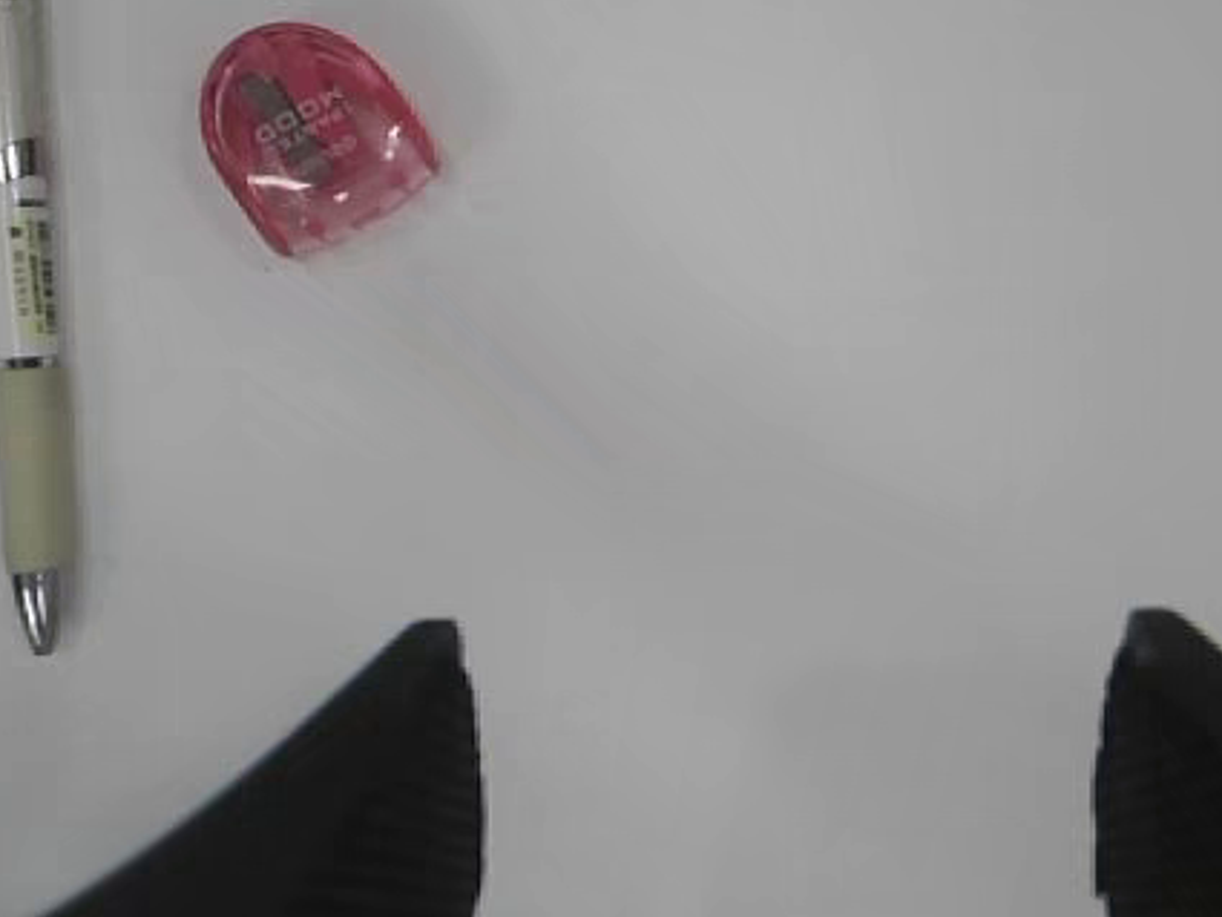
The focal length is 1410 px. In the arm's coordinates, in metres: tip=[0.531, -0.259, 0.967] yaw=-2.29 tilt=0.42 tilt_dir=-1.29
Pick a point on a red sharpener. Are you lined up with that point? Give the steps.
Red sharpener: at (314, 142)
Where the gripper would land: (568, 414)
Error right in the image ~ -0.049 m
Error up in the image ~ 0.056 m
Image right, in the arm's axes = (cos(yaw), sin(yaw)) = (cos(-2.29), sin(-2.29)) = (-0.659, -0.752)
Image up, in the arm's axes = (-sin(yaw), cos(yaw)) = (0.752, -0.659)
Move = error right * image right + error up * image up = -0.049 * (-0.659, -0.752) + 0.056 * (0.752, -0.659) = (0.074, 0.000) m
New position = tip + move = (0.531, -0.259) + (0.074, 0.000) = (0.605, -0.259) m
Distance to move = sqrt(0.074**2 + 0.000**2) = 0.074 m
Lined up (within 0.02 m)? 0.074 >= 0.02, so no
